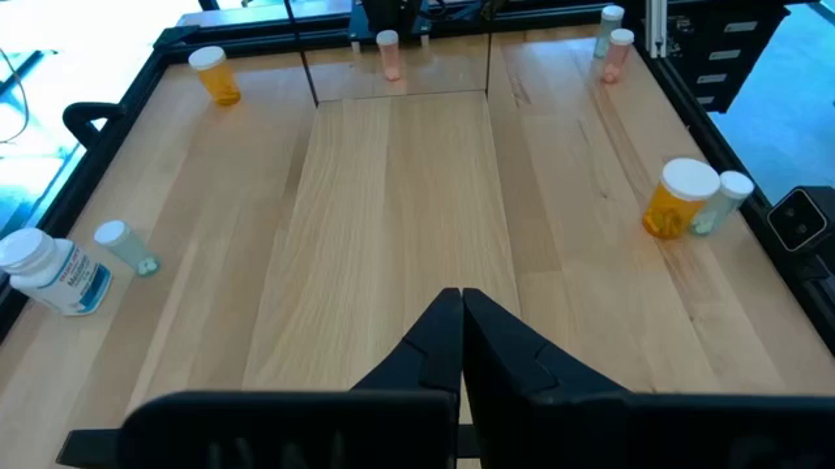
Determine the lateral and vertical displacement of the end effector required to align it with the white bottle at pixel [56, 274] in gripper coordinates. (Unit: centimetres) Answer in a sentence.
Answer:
It's 32.7 centimetres to the left and 9.7 centimetres down in the gripper's frame.
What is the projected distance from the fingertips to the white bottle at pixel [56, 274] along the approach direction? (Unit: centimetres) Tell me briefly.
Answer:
Looks like 23.2 centimetres.
